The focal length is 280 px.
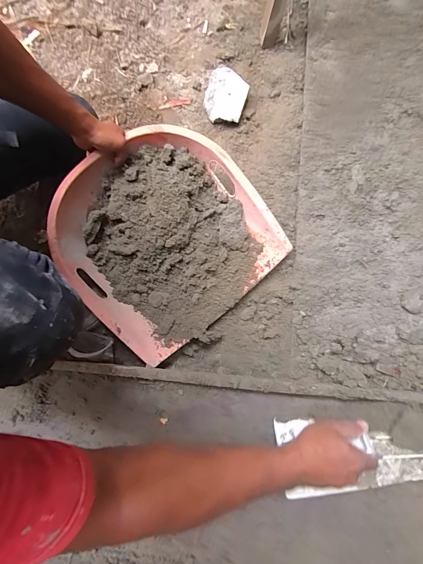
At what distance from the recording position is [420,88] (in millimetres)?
619

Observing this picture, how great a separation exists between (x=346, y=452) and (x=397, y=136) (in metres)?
0.627

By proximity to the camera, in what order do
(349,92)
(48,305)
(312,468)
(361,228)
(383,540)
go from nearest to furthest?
(48,305)
(312,468)
(383,540)
(361,228)
(349,92)

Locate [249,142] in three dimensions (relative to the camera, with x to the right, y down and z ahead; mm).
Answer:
(97, -352, 711)

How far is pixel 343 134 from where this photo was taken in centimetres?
62.8

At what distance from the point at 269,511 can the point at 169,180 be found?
2.104 feet

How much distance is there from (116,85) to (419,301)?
35.03 inches

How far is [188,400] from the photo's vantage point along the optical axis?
1.759 feet

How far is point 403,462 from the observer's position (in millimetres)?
441

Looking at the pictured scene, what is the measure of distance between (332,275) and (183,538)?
1.781 ft

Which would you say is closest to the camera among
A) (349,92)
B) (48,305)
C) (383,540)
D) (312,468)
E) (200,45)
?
(48,305)

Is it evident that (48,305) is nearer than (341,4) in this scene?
Yes

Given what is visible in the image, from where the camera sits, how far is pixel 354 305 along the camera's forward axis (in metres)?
0.542

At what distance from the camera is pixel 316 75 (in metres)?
0.678

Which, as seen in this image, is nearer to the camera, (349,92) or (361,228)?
(361,228)

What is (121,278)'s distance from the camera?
0.623 m

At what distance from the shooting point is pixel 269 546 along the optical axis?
46.0 centimetres

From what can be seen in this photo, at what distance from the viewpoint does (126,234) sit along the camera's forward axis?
24.10 inches

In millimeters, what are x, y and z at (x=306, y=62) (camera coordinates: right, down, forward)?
(236, -544, 702)

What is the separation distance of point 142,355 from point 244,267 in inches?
10.98

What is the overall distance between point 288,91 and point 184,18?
0.409 meters

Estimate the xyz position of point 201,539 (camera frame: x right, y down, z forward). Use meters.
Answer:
(-0.017, 0.437, 0.480)
